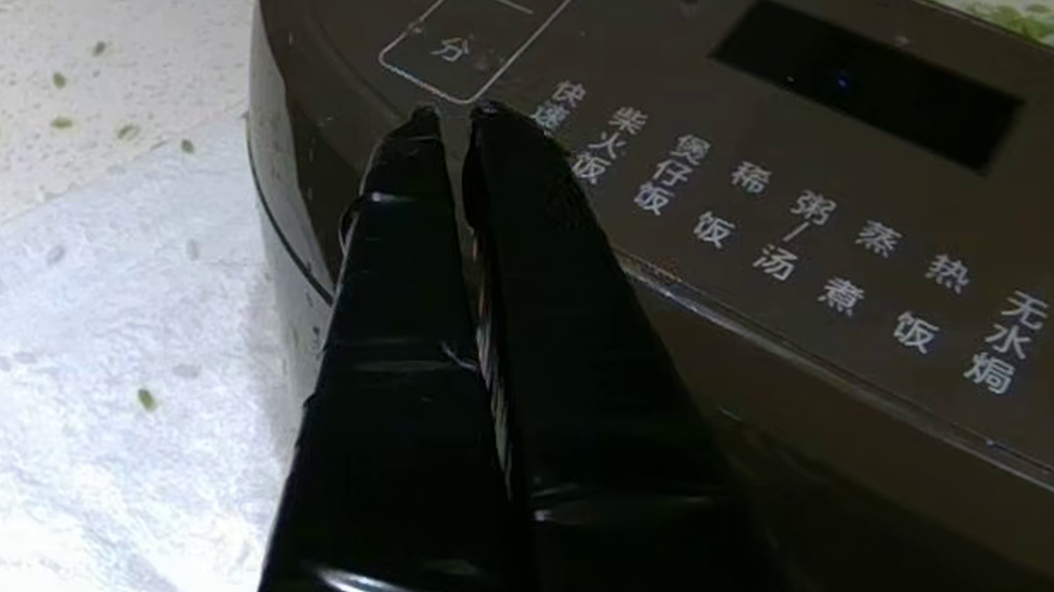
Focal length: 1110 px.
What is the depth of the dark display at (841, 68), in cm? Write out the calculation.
Actual size ≈ 4.2 cm
Edge pixels: (737, 25), (1004, 137)
Size in the image = √((1004 − 737)² + (137 − 25)²) = 290 px
Distance from the camera = focal length × actual size ÷ size in the image = 1110 × 4.2 ÷ 290 = 16.1 cm
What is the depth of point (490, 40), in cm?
17.9
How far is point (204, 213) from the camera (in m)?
0.407
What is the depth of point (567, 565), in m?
0.075
